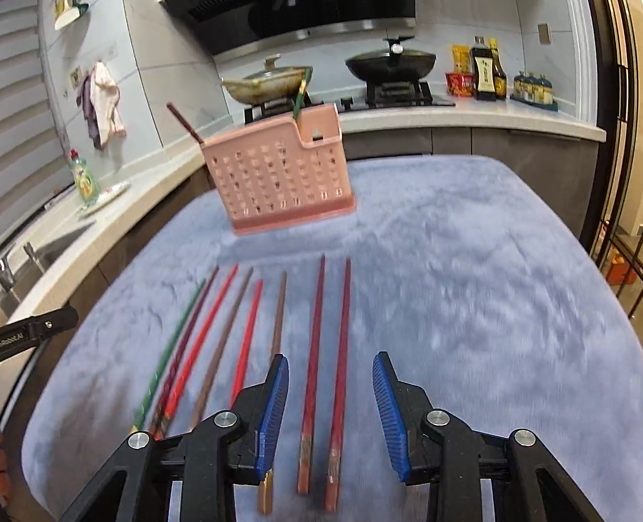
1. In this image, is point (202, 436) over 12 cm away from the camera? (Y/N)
N
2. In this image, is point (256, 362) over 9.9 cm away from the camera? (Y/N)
Y
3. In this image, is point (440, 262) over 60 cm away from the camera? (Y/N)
N
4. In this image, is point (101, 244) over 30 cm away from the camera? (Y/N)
Y
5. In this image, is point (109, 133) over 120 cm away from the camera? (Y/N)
N
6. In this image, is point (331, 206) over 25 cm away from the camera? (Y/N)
Y
